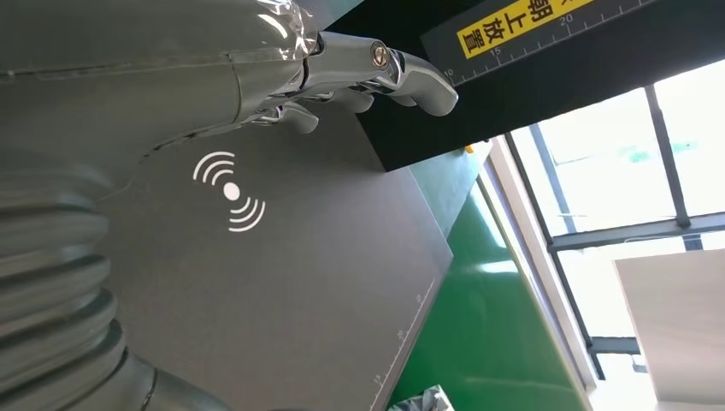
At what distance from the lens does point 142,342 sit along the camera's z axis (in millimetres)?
175

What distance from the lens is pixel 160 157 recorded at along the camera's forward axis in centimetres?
20.7

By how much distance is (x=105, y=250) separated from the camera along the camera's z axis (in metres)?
0.173

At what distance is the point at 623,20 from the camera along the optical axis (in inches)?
9.58
